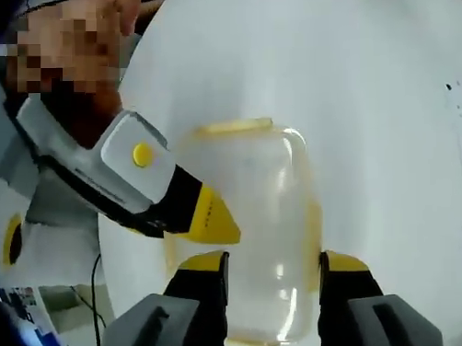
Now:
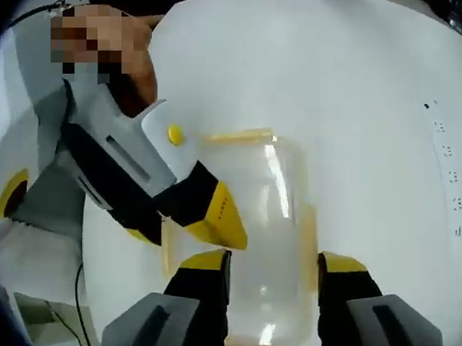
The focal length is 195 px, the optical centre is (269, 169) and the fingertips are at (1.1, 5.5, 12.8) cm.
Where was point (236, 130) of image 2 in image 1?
[234, 118]
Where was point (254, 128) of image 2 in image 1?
[253, 117]
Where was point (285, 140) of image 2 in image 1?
[287, 129]
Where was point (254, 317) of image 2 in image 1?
[258, 308]
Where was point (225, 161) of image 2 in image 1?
[223, 152]
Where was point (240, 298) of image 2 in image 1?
[245, 288]
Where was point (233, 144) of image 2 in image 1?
[231, 135]
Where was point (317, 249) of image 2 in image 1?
[321, 247]
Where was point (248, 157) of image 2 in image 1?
[247, 147]
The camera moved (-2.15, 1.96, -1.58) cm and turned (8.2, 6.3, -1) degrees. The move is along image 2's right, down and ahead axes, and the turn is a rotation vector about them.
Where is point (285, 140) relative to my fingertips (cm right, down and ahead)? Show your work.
In image 1: (287, 129)
Lens distortion: small
Without the rotation = (287, 129) rotated by (-8.2, -6.3, 1) degrees = (266, 158)
Parallax in x = 266 - 285 = -19 px
Pixels from centre = 266 - 269 = -3 px
Depth = (focal length × move right - pixels from centre × move ahead) / parallax = (195 × (-2.15) - (-3) × (-1.58)) / (-19) = (-419.25 - 4.74) / (-19) = -423.99 / (-19) = 22.3 cm
Right of the camera = (x - centre x) × depth / focal length = (285 - 269) × 22.3 / 195 = 1.8 cm
Down from the camera = (y - centre y) × depth / focal length = (140 - 169) × 22.3 / 195 = -3.3 cm
Offset = (right, down, depth) - fingertips = (1.8, -3.3, 22.3) - (1.1, 5.5, 12.8) = (0.7, -8.8, 9.5) cm
Would the fingertips close on that exact spot? no
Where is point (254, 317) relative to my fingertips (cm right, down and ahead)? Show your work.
In image 1: (258, 308)
Lens distortion: noticeable, but triangulation still works here
Without the rotation = (258, 308) rotated by (-8.2, -6.3, 1) degrees = (230, 357)
Parallax in y = 357 - 317 = 40 px
Pixels from centre = 357 - 169 = 188 px
Depth = (focal length × move down - pixels from centre × move ahead) / parallax = (195 × 1.96 - 188 × (-1.58)) / 40 = (382.2 - (-297.04)) / 40 = 679.24 / 40 = 17.0 cm
Right of the camera ≈ -1.7 cm
Down from the camera ≈ 16.4 cm
Offset = (right, down, depth) - fingertips = (-1.7, 16.4, 17.0) - (1.1, 5.5, 12.8) = (-2.8, 10.9, 4.2) cm
Would the fingertips close on that exact spot? no
